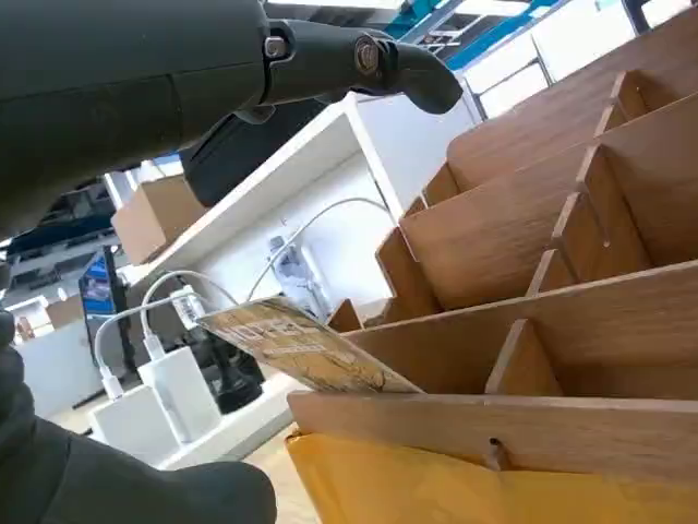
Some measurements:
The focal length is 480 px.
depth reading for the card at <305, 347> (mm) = 134
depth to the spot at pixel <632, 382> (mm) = 117
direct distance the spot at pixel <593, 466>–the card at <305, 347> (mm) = 74
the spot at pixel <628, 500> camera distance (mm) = 96
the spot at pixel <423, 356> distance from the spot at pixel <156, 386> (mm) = 237
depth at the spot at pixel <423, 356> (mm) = 158
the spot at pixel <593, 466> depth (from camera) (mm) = 99
